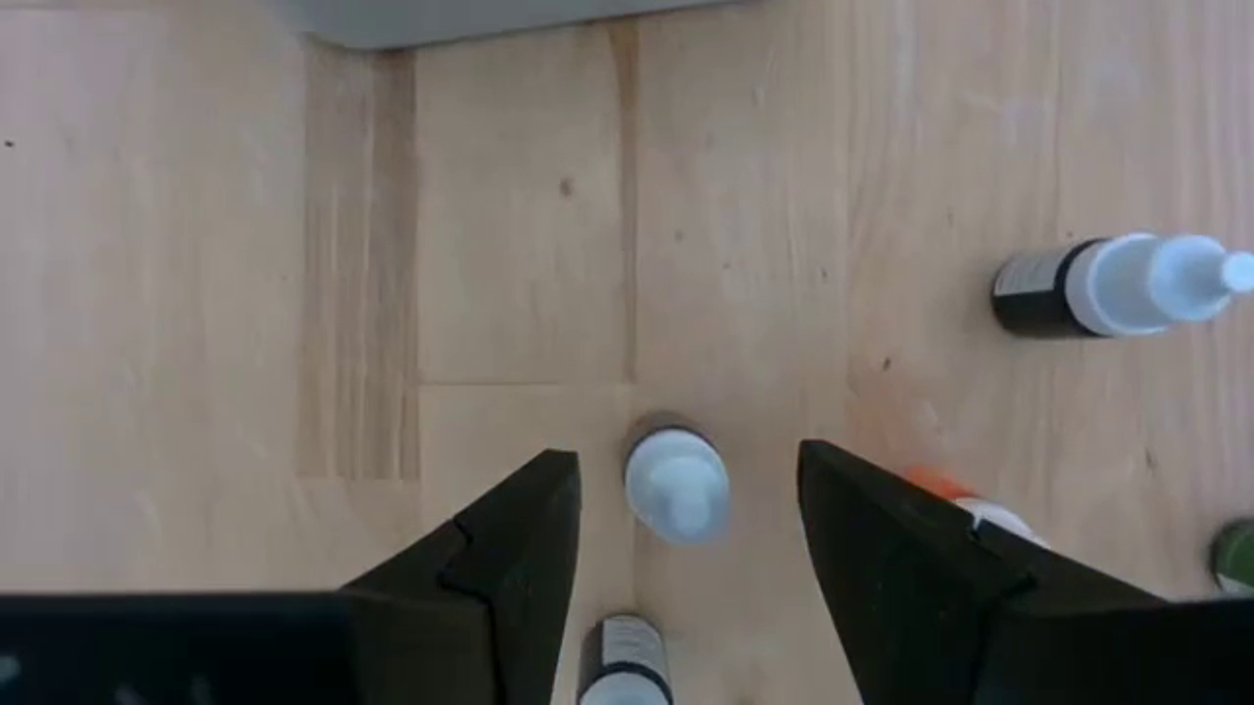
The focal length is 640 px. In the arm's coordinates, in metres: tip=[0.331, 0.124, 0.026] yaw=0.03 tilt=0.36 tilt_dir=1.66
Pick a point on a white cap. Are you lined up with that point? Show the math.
White cap: at (676, 472)
Going straight down, the gripper lands at: (684, 452)
Offset right in the image ≈ -0.002 m
Offset up in the image ≈ -0.004 m
Image right, in the arm's axes = (cos(yaw), sin(yaw)) = (cos(0.03), sin(0.03)) = (1.000, 0.030)
Image up, in the arm's axes = (-sin(yaw), cos(yaw)) = (-0.030, 1.000)
Move = offset right × image right + offset up × image up = -0.002 × (1.000, 0.030) + (-0.004) × (-0.030, 1.000) = (-0.002, -0.004) m
Target = tip + move = (0.331, 0.124) + (-0.002, -0.004) = (0.329, 0.120) m
Length of the move = √((-0.002)² + (-0.004)²) = 0.004 m
Lined up (within 0.02 m)? 0.004 < 0.02, so yes
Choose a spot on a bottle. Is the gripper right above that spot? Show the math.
Bottle: at (1117, 286)
Going straight down, the gripper lands at: (684, 452)
Offset right in the image ≈ 0.070 m
Offset up in the image ≈ 0.031 m
Image right, in the arm's axes = (cos(yaw), sin(yaw)) = (cos(0.03), sin(0.03)) = (1.000, 0.030)
Image up, in the arm's axes = (-sin(yaw), cos(yaw)) = (-0.030, 1.000)
Move = offset right × image right + offset up × image up = 0.070 × (1.000, 0.030) + 0.031 × (-0.030, 1.000) = (0.069, 0.033) m
Target = tip + move = (0.331, 0.124) + (0.069, 0.033) = (0.400, 0.157) m
Length of the move = √(0.069² + 0.033²) = 0.076 m
Lined up (within 0.02 m)? 0.076 ≥ 0.02, so no
